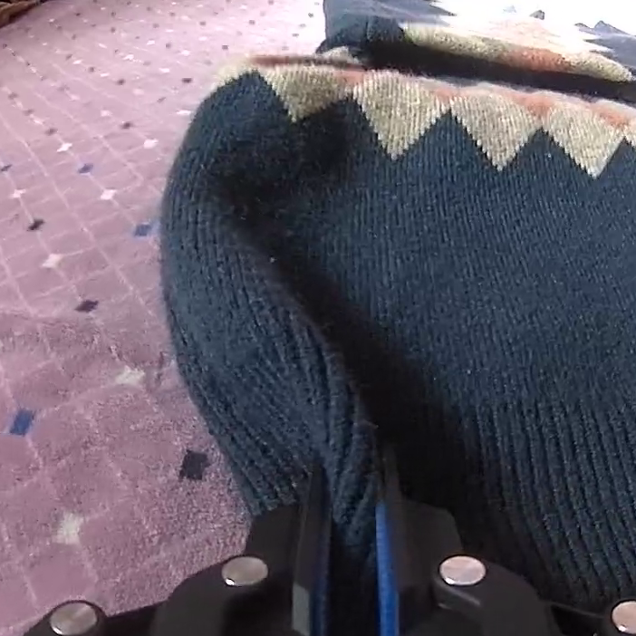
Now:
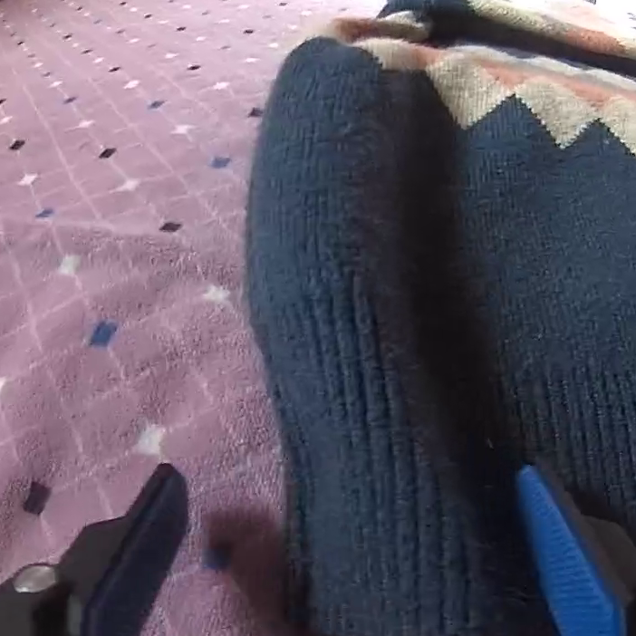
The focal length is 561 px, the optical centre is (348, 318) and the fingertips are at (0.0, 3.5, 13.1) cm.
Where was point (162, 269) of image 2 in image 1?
[78, 353]
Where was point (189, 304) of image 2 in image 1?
[103, 390]
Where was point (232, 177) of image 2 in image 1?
[152, 246]
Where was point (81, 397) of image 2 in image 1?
[4, 487]
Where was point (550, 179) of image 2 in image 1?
[485, 207]
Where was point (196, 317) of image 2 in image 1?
[109, 403]
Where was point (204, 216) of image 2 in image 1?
[121, 291]
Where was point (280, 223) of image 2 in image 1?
[201, 286]
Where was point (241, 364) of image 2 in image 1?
[153, 452]
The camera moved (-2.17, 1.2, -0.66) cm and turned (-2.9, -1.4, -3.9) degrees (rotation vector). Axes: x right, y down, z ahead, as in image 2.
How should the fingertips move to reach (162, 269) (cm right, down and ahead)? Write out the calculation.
Same point in image 1: (78, 353)
Lens distortion: too large to triangulate
Depth ~ 16.8 cm
Right of the camera ~ -5.8 cm
Down from the camera ~ -1.5 cm
From the fingertips = (right, down, depth) - fingertips = (-5.8, -1.5, 16.8) - (0.0, 3.5, 13.1) = (-5.8, -5.0, 3.7) cm
Between the fingers? no
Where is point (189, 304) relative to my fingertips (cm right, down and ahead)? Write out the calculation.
Same point in image 1: (103, 390)
Lens distortion: too large to triangulate
Depth ~ 16.0 cm
Right of the camera ~ -4.7 cm
Down from the camera ~ -0.4 cm
From the fingertips = (right, down, depth) - fingertips = (-4.7, -0.4, 16.0) - (0.0, 3.5, 13.1) = (-4.7, -3.9, 2.9) cm
Between the fingers? no
